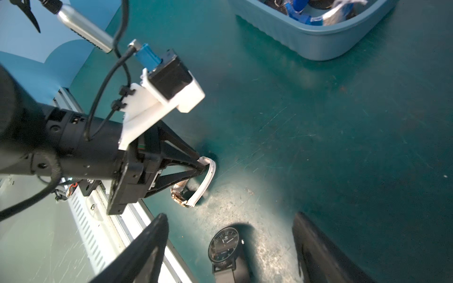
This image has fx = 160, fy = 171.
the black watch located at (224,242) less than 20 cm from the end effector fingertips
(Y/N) Y
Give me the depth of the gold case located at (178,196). 22.6 cm
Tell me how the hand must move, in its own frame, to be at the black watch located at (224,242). left by 0.7 cm / down by 9.0 cm / forward by 4.7 cm
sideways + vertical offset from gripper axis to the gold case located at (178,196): left by 7.2 cm / down by 8.4 cm
